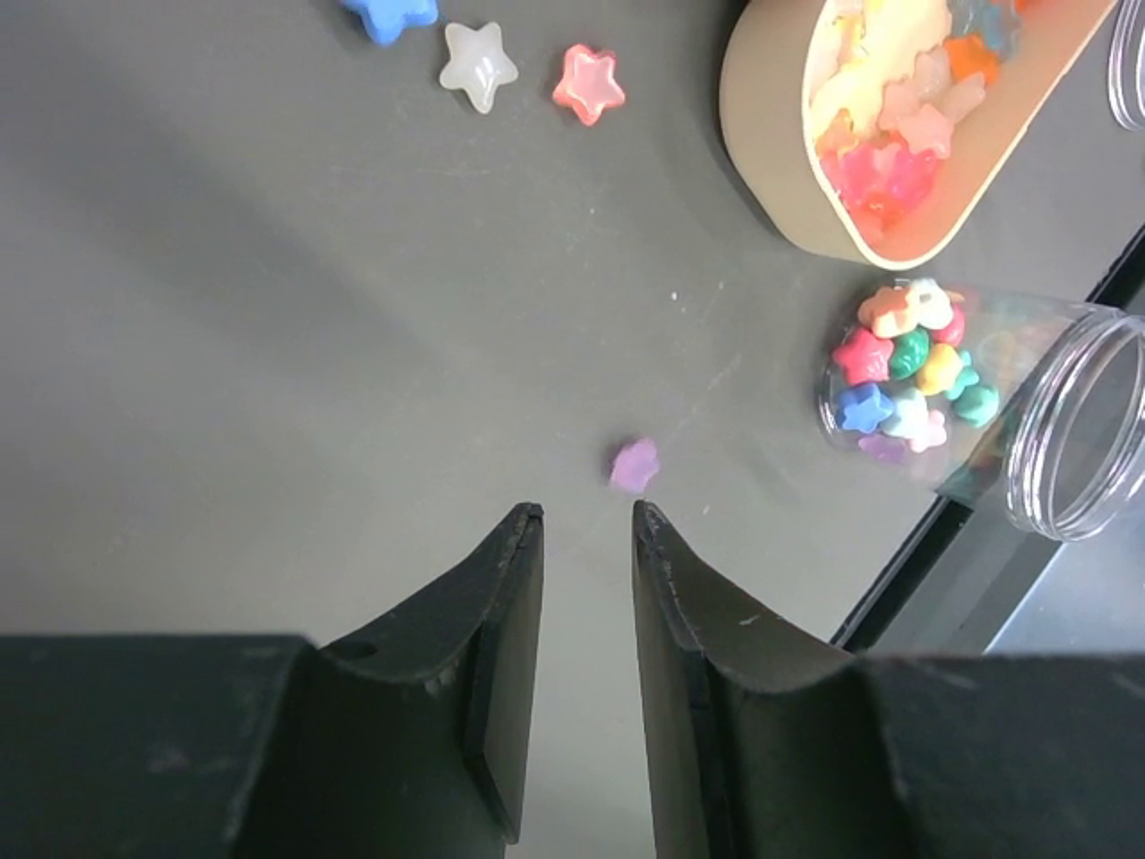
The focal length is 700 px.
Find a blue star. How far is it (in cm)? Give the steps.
Location: (865, 407)
Edges: (839, 408), (893, 408)
Span in the image = 893 - 839 = 54 px
True span ≈ 2.2 cm
Distance = focal length * true span / span in the image = 700 * 2.2 / 54 = 28.5 cm
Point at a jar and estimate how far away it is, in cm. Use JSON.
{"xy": [1004, 398], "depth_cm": 24.2}
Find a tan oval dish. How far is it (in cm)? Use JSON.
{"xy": [773, 40], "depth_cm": 19.9}
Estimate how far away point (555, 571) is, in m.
0.259
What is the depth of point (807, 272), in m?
0.276
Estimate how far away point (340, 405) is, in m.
0.197
